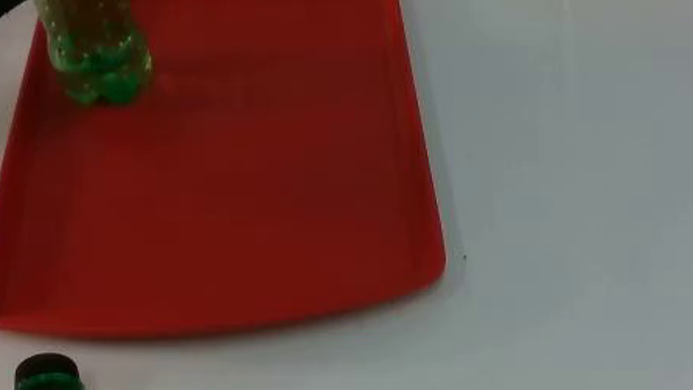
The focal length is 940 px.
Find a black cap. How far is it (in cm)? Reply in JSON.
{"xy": [45, 364], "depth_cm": 44.4}
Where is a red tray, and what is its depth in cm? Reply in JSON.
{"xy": [260, 193], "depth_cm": 57.3}
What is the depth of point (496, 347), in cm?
49.0
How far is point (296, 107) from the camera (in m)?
0.624
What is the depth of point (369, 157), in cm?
58.8
